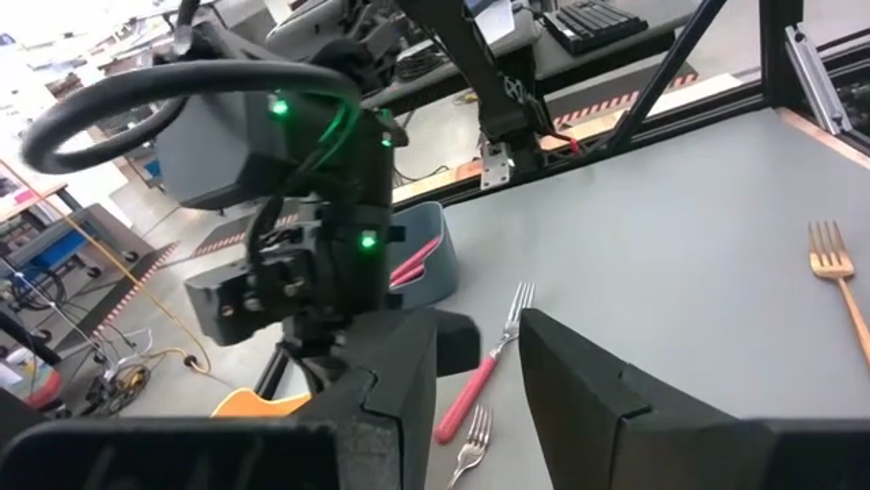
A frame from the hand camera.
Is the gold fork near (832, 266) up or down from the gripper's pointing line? down
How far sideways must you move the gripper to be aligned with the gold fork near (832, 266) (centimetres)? right by 32.5
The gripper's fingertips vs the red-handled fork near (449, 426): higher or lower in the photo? higher
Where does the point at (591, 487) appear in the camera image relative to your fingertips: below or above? below
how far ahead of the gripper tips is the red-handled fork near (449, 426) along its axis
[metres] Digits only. 0.227
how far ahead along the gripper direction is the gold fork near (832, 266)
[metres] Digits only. 0.249
